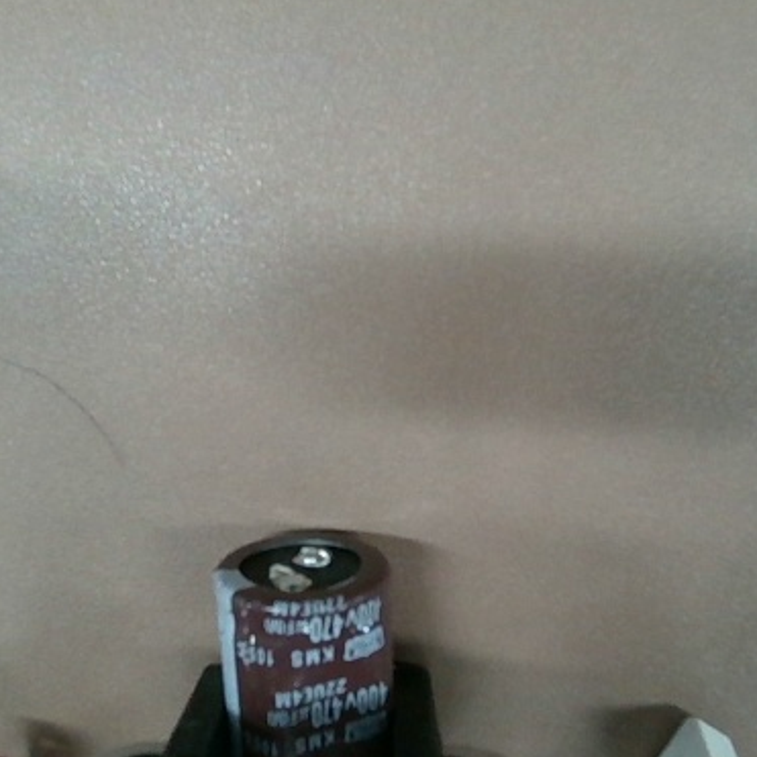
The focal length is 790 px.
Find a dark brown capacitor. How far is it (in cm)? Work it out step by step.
Pixel: (303, 655)
Edge pixels: (234, 725), (389, 718)
Size in the image = sqrt((389 - 234)^2 + (725 - 718)^2) = 155 px
Physical size ≈ 2.6 cm
Distance from the camera = focal length * physical size / size in the image = 790 * 2.6 / 155 = 13.3 cm
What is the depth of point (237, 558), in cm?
13.7
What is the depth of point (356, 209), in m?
0.135
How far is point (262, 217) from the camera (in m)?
0.137
